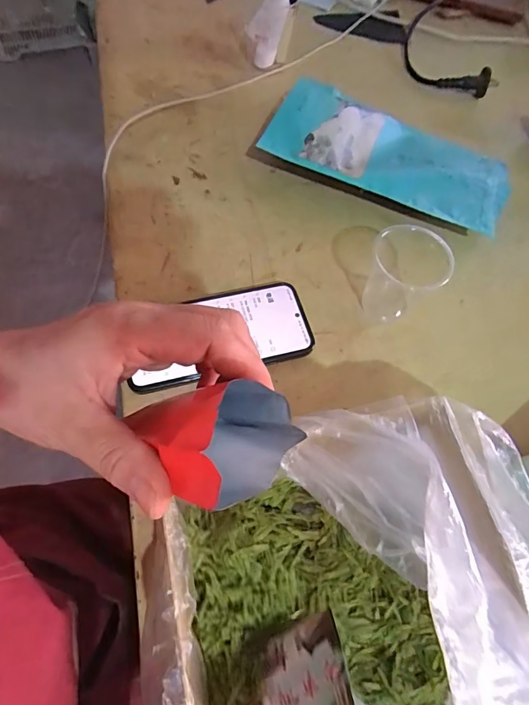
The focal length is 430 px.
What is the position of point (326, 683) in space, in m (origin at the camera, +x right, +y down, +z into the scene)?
(0.035, 0.185, 0.240)

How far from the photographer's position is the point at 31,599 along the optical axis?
8.57 inches

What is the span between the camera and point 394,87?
2.003ft

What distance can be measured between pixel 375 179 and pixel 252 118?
193 millimetres

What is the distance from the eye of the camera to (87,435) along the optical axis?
7.30 inches

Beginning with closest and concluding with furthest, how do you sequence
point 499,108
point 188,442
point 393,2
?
point 188,442, point 499,108, point 393,2

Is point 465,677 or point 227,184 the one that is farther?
point 227,184

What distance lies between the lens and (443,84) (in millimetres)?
572

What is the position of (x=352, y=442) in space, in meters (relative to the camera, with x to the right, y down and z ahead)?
(0.053, 0.054, 0.255)

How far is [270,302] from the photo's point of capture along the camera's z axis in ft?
1.289

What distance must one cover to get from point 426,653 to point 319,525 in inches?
3.89

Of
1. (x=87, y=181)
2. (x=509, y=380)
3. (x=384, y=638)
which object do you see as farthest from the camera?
(x=87, y=181)

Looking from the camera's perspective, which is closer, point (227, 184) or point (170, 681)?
point (170, 681)

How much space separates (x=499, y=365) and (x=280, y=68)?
0.467 meters

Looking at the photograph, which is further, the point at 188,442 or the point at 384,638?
the point at 384,638

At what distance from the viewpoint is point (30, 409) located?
0.190 m

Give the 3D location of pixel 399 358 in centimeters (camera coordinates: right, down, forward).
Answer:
(12.2, 0.5, 38.9)

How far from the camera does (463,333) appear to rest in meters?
0.419

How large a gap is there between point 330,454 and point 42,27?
191.5 cm

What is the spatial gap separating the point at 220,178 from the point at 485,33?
522 millimetres

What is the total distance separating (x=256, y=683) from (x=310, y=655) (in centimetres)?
3.6

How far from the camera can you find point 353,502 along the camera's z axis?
249 mm

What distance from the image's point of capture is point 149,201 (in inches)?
17.64
